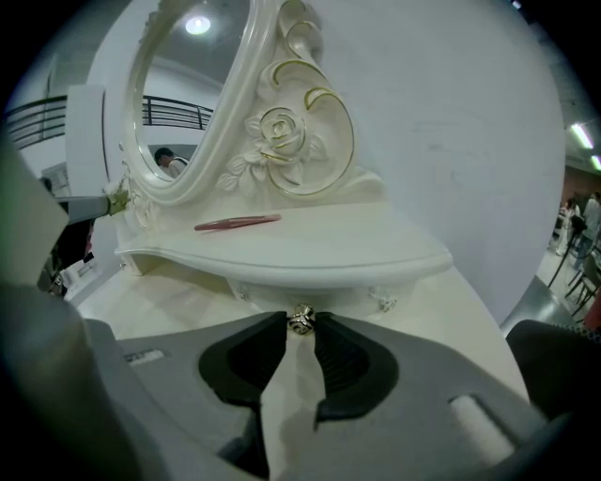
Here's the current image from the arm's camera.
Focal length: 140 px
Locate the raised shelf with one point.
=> (310, 254)
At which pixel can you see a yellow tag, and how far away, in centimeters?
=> not in frame
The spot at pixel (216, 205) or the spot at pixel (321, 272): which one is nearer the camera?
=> the spot at pixel (321, 272)
